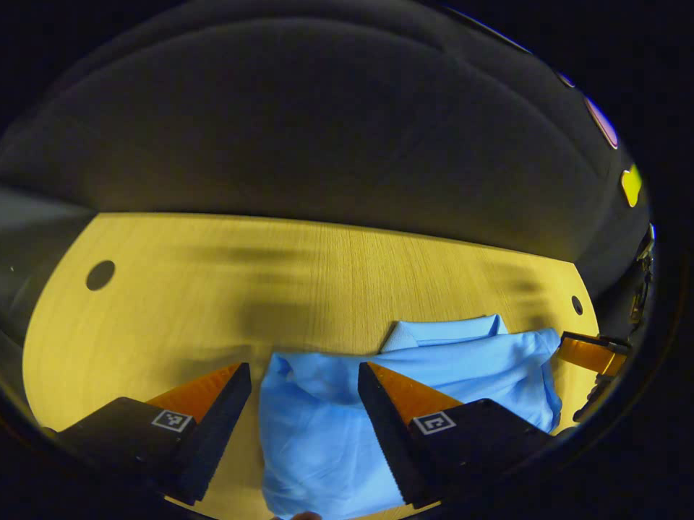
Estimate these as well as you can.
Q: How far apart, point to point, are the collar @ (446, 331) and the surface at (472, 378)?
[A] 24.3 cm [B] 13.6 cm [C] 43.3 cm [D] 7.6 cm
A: [D] 7.6 cm
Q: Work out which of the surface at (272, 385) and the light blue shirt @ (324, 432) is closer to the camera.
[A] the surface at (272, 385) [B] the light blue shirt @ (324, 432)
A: [B] the light blue shirt @ (324, 432)
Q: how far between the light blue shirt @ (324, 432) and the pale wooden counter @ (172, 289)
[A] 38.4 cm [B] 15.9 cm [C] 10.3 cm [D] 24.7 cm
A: [D] 24.7 cm
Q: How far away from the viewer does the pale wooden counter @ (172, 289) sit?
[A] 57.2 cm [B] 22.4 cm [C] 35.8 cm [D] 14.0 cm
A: [B] 22.4 cm
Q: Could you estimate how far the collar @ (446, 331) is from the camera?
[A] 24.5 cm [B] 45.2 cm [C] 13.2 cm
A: [A] 24.5 cm
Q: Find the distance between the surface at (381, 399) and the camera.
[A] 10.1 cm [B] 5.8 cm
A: [A] 10.1 cm
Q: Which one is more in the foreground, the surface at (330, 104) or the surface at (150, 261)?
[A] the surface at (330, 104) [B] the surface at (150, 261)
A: [A] the surface at (330, 104)
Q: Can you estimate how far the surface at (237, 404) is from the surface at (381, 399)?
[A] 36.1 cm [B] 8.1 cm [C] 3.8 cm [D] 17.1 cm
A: [B] 8.1 cm
